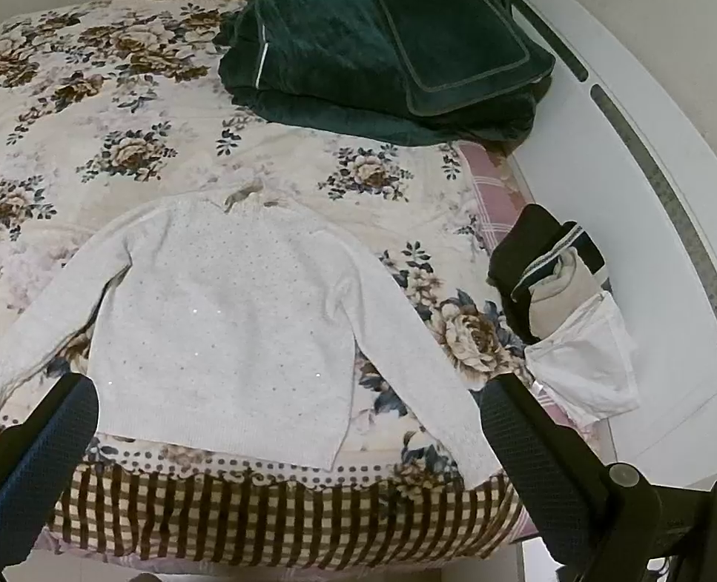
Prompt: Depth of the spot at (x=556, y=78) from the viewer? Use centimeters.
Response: 117

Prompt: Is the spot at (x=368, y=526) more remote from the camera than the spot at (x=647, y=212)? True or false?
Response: false

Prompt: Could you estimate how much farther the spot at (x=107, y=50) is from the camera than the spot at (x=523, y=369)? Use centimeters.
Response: 26

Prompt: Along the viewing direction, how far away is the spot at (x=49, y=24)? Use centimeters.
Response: 122

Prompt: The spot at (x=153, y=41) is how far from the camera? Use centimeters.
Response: 122

